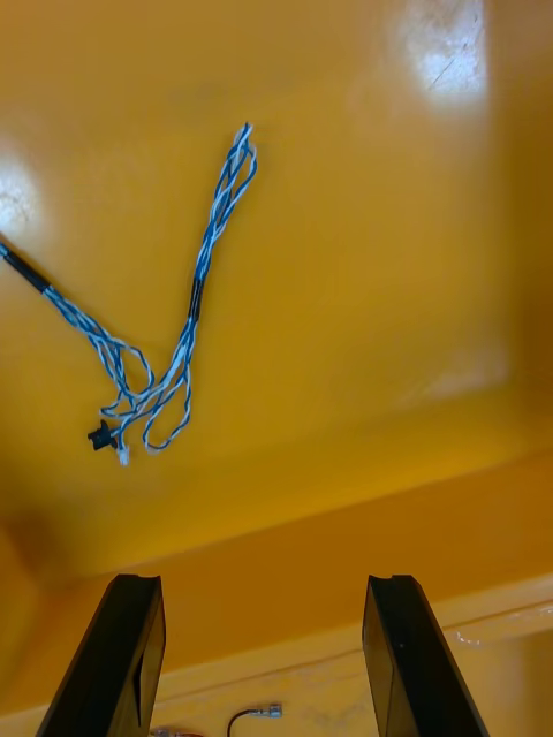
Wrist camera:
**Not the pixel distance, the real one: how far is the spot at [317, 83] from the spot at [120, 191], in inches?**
3.4

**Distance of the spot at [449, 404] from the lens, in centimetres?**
22.4

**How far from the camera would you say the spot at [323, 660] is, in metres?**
0.193

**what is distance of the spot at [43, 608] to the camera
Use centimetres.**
24.0

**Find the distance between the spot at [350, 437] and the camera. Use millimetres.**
227

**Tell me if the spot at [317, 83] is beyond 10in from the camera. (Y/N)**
N

